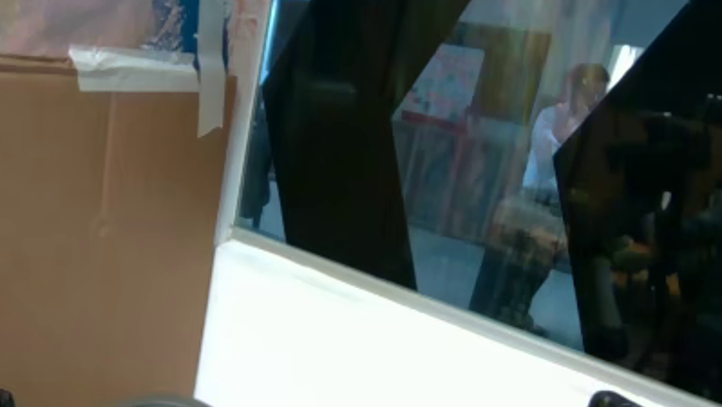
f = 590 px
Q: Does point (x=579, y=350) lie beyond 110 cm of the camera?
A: No.
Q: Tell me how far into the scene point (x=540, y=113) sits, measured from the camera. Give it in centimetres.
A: Maybe 69.9 cm.
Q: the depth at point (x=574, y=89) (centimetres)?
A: Estimated at 68.1 cm.
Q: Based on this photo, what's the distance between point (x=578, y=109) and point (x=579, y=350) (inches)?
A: Close to 10.9 in.
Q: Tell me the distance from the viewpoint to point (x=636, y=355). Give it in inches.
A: Depth: 27.1 in.
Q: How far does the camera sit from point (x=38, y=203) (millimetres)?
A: I'd say 561 mm.
